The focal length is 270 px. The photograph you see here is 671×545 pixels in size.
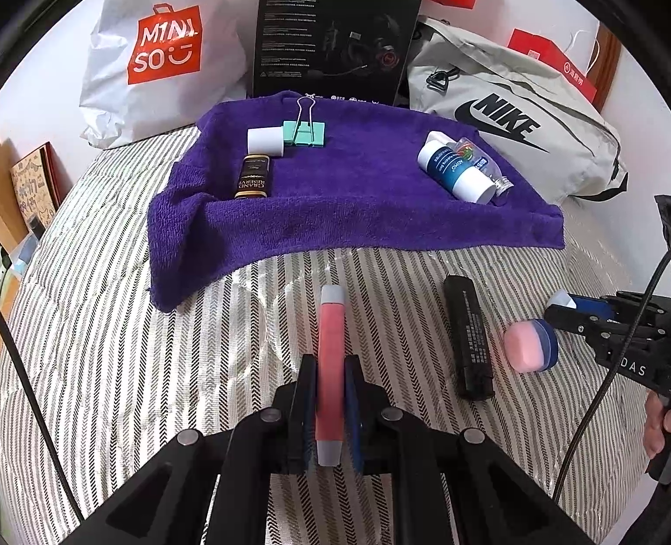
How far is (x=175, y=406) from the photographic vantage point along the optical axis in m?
0.099

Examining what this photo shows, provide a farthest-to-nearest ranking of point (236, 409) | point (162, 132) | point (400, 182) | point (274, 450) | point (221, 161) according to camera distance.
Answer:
point (162, 132) > point (400, 182) > point (221, 161) > point (236, 409) > point (274, 450)

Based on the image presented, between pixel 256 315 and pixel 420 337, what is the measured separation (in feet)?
0.297

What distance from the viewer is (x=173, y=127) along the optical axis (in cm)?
26.0

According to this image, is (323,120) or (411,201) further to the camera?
(323,120)

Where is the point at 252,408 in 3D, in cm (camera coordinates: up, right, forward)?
(-6.1, -3.8, 10.6)

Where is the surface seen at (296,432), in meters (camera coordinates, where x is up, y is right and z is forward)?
(-0.048, -0.011, 0.069)

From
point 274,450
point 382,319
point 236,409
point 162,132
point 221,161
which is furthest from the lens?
point 162,132

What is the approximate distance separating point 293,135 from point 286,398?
23.6 cm

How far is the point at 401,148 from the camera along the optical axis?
0.278m

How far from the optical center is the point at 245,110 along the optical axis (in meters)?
0.244

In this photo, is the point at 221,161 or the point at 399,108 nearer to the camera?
the point at 221,161

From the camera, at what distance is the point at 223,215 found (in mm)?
130

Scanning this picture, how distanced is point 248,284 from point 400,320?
8.8cm

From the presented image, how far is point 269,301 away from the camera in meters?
0.142

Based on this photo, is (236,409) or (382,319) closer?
(236,409)

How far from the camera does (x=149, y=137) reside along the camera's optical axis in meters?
0.257

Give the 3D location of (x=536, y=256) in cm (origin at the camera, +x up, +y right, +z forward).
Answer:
(2.1, 19.8, 21.1)

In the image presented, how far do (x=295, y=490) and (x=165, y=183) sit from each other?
249 millimetres

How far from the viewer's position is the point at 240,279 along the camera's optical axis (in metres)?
0.149

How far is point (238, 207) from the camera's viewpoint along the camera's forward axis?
5.18 inches

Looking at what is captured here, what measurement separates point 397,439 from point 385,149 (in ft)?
0.904

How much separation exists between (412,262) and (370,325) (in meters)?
0.059
